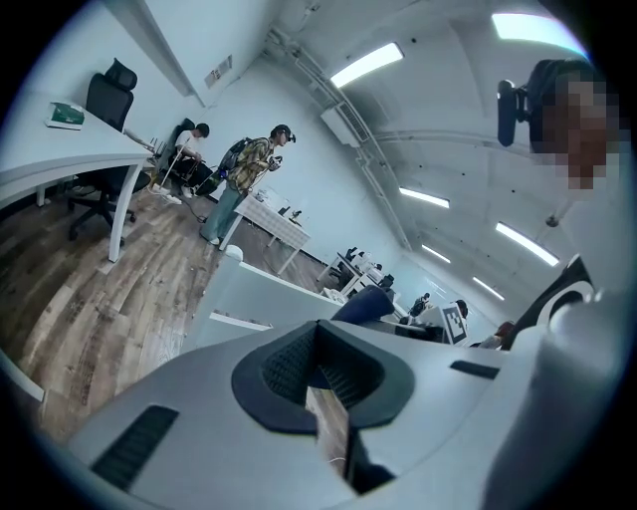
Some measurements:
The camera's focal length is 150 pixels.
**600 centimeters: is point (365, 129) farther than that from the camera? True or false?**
false

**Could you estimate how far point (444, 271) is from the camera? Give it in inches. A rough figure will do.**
Around 181 inches.

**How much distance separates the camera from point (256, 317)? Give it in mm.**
Roughly 258 millimeters.

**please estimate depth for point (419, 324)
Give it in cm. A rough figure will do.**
That's 18 centimeters.

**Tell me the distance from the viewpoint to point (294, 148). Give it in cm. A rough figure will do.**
That's 274 centimeters.

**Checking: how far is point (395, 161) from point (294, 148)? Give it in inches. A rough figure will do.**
About 100 inches apart.

